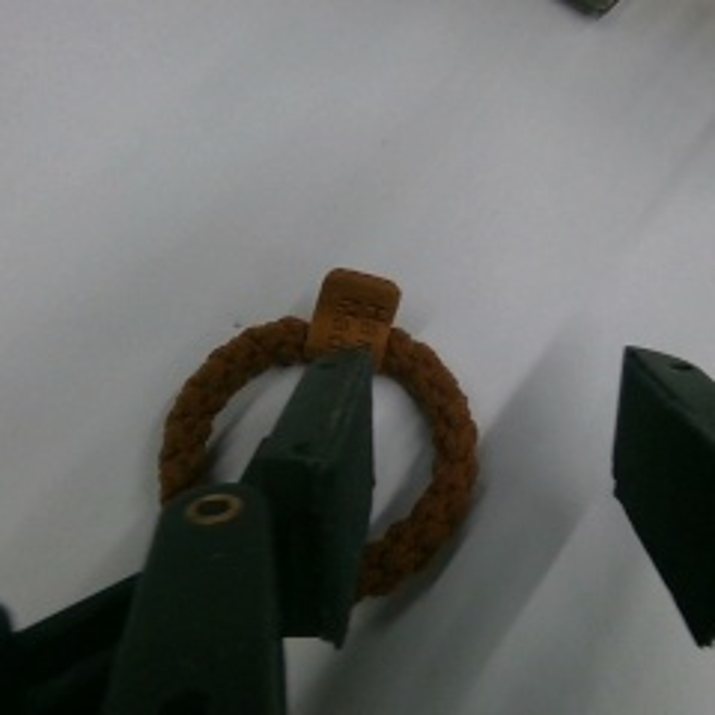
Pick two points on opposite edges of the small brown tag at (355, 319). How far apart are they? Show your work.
Real size ~ 1.3 cm
Edge pixels: (317, 309), (389, 329)
Size in the image = sqrt((389 - 317)**2 + (329 - 309)**2) = 75 px
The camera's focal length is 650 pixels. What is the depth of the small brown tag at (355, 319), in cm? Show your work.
Distance = focal length * real size / size in the image = 650 * 1.3 / 75 = 11.3 cm
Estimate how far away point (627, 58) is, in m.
0.16
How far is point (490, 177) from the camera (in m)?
0.14
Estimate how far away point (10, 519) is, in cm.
11.2
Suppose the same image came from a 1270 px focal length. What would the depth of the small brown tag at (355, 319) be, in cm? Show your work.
Distance = focal length * real size / size in the image = 1270 * 1.3 / 75 = 22.0 cm
